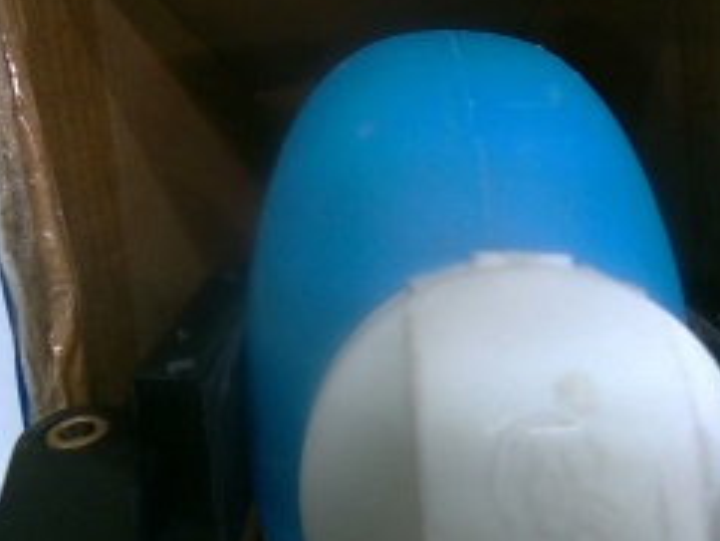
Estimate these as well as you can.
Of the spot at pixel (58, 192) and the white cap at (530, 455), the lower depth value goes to the white cap at (530, 455).
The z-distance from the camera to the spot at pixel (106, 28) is 0.105 m.
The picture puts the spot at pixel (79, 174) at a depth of 0.089 m.
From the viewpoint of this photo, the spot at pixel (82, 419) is 0.070 m away.
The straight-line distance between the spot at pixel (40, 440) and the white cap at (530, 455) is 0.048 m.
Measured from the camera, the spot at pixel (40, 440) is 0.066 m away.
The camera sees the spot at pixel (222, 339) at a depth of 0.078 m.
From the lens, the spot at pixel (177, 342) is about 0.076 m away.
